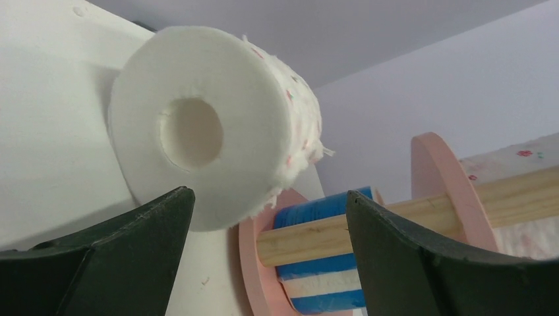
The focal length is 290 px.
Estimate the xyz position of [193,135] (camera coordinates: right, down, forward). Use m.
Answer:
(-0.046, -0.014, 0.154)

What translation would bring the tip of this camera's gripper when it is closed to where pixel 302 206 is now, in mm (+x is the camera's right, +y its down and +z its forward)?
(30, 29, 142)

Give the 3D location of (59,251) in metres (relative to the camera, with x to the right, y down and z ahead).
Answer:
(-0.049, 0.020, 0.063)

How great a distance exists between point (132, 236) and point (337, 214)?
195mm

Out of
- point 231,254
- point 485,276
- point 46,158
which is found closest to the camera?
point 485,276

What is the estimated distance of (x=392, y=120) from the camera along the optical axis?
69.2 cm

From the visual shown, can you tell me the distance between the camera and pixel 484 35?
2.045 ft

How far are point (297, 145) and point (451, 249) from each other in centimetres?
9.1

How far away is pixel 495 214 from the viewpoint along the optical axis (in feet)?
0.602

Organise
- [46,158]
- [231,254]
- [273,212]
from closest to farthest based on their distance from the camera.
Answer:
[46,158] → [231,254] → [273,212]

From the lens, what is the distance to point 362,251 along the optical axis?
119mm

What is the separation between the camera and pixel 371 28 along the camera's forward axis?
45.2cm

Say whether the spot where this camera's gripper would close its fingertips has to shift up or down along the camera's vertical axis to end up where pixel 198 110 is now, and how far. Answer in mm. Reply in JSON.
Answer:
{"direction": "up", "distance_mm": 44}

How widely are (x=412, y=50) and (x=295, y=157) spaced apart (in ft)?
2.115

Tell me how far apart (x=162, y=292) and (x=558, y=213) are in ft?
0.763

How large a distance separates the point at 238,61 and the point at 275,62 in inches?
1.07

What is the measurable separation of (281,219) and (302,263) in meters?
0.051

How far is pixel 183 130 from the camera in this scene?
15.5 centimetres

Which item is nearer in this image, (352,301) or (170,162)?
(170,162)

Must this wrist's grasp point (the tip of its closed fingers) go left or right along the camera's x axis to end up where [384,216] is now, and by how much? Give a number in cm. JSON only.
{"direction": "right", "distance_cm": 4.3}

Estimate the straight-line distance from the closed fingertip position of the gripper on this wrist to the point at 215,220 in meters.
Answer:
0.034

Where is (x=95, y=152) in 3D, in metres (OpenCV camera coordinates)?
(-0.100, -0.005, 0.156)

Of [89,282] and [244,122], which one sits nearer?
[89,282]

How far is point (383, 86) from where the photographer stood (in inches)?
27.22

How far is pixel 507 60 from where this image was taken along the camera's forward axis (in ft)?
2.019

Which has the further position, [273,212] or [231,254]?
[273,212]

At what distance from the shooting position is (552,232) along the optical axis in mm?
196
